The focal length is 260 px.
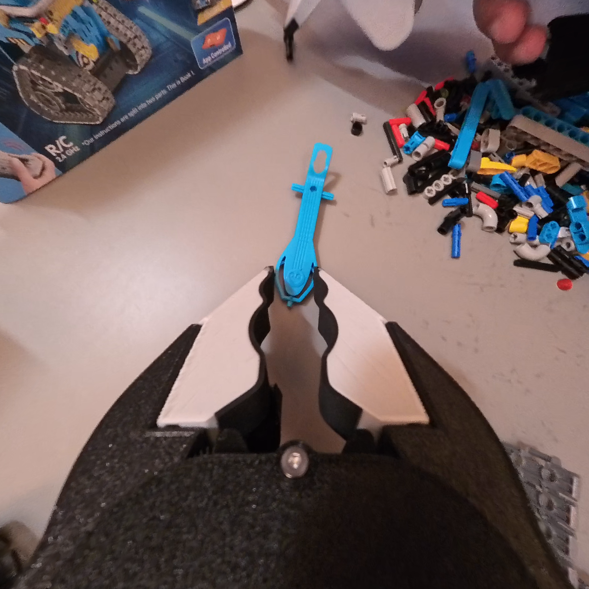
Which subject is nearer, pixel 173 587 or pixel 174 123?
pixel 173 587

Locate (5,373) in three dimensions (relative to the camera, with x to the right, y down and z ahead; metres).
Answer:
(-0.159, 0.044, 0.142)

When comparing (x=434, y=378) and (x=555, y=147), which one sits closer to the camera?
(x=434, y=378)

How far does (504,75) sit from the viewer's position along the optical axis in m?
0.186

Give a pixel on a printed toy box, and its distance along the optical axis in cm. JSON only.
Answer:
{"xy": [92, 74], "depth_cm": 14.0}

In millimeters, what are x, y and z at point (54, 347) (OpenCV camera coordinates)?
(-136, 30, 146)

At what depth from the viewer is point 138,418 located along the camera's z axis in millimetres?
63

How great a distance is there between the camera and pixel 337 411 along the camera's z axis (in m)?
0.073

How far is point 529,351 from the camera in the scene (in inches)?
6.45

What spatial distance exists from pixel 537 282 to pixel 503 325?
0.041m

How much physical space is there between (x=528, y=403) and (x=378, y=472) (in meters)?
0.173

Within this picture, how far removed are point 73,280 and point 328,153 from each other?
174 millimetres

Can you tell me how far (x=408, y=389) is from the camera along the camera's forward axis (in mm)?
70

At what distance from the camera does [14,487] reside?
13.3cm

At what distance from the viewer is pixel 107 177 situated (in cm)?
16.5

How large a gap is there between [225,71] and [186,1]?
40 millimetres

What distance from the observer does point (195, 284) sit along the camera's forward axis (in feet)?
0.518

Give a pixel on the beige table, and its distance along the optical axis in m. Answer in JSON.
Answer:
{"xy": [158, 255], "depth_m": 0.159}

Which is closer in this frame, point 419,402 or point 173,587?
point 173,587
